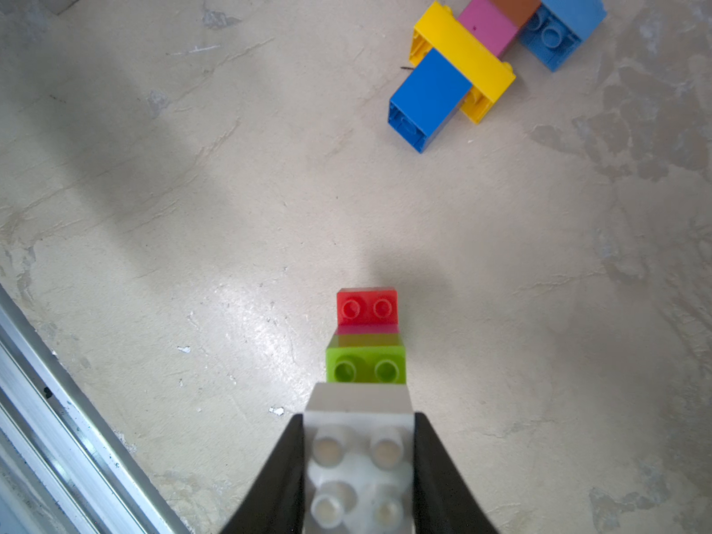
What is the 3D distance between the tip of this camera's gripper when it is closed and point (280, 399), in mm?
144

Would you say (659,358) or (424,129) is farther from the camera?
(659,358)

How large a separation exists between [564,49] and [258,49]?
0.670 ft

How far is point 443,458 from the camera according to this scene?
75 mm

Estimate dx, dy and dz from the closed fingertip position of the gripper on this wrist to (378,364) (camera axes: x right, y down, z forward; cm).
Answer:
(0.8, -1.3, 2.8)

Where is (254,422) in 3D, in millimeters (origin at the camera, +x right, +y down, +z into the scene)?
(-74, 107, 223)

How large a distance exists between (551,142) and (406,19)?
0.13m

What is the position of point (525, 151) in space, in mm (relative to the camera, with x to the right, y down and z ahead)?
(116, -74, 204)

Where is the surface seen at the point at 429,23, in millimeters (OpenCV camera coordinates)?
(43, -133, 174)

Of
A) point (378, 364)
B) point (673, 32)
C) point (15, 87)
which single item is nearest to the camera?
point (378, 364)

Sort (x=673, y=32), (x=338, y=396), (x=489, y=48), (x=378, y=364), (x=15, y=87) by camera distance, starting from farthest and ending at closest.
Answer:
(x=15, y=87), (x=673, y=32), (x=489, y=48), (x=378, y=364), (x=338, y=396)

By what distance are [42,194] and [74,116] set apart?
0.06 meters

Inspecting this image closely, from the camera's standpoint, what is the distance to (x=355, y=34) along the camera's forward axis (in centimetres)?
20.8

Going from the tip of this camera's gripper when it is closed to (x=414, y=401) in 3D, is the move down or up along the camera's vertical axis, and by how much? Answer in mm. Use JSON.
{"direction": "down", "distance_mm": 40}

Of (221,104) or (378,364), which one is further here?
(221,104)

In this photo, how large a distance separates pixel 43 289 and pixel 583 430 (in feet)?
1.33

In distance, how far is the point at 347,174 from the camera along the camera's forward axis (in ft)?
0.70

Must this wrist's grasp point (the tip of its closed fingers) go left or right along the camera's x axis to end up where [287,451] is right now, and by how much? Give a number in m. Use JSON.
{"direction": "left", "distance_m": 0.020}

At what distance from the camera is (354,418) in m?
0.08

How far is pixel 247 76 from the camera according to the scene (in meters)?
0.21

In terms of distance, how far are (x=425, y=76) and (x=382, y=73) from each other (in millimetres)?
45

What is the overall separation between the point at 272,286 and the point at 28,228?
0.19 meters

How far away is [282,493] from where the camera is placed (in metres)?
0.07

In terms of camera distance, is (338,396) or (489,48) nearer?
(338,396)

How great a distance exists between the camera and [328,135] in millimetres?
212

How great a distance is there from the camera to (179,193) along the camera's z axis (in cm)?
22.0

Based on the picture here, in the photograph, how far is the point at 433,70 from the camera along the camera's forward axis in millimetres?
175
